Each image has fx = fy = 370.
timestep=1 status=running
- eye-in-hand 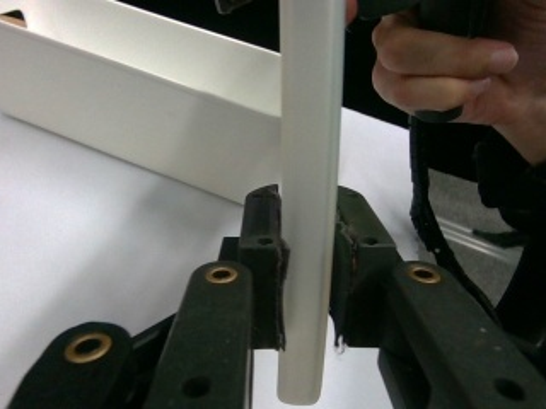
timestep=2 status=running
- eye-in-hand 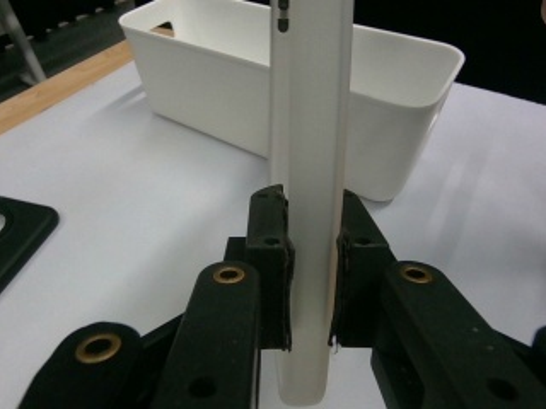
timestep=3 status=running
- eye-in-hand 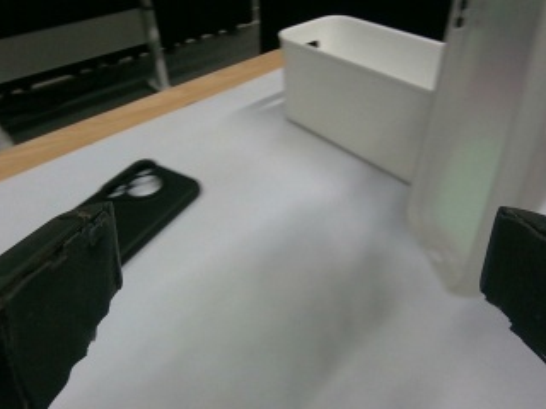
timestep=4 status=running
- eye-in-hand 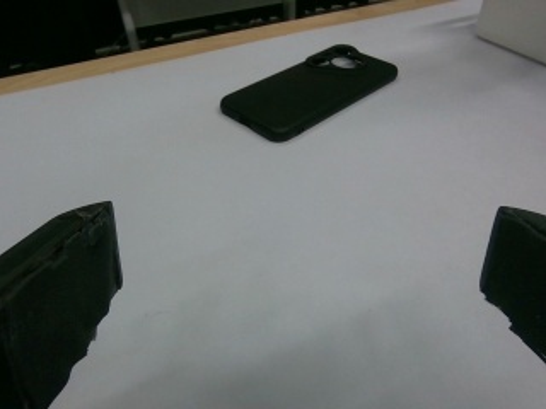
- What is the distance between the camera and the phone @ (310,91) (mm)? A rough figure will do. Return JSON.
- {"value_mm": 318}
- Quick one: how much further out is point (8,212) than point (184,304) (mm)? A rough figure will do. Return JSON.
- {"value_mm": 47}
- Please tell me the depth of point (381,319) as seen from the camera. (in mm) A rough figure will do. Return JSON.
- {"value_mm": 176}
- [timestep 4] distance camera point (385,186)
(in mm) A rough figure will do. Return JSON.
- {"value_mm": 244}
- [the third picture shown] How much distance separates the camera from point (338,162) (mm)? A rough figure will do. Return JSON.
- {"value_mm": 370}
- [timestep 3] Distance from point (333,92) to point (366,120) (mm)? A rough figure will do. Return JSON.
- {"value_mm": 42}
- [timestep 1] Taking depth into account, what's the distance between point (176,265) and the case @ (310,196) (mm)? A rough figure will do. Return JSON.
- {"value_mm": 200}
